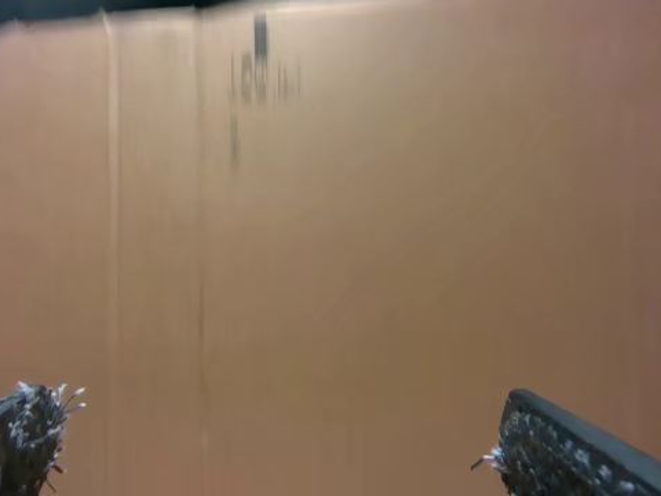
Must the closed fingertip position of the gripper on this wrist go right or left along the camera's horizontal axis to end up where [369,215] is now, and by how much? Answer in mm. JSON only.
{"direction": "right", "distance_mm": 65}

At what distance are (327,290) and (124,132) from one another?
15.59 inches

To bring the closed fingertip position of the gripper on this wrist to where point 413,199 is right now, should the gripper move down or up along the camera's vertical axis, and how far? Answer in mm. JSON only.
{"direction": "up", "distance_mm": 105}

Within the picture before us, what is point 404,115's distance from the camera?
26.09 inches

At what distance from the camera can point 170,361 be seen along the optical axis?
0.65 meters

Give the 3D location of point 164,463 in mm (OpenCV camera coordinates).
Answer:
(-247, 321, 640)

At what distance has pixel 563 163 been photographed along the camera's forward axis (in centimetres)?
66.2

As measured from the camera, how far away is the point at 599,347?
0.66 metres

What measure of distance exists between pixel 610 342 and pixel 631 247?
0.14 metres

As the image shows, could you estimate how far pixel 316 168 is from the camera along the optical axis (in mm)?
661

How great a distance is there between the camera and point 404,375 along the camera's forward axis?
2.141ft

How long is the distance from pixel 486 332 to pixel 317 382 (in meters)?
0.25

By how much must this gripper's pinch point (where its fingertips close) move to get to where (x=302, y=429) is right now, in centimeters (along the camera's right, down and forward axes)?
(-3.2, 22.8, 55.3)

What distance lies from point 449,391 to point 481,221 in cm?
24.7

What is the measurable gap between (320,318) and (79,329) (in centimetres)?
36.9

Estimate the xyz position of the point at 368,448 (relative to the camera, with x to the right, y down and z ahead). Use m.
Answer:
(0.053, 0.287, 0.647)

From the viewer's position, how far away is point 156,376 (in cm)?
64.6

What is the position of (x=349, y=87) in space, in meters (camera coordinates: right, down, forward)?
(0.026, -0.237, 0.664)

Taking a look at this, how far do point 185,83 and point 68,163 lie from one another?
0.22 m

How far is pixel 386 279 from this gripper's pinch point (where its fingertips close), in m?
0.57

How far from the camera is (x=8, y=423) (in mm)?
71

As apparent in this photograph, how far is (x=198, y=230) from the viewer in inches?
25.88
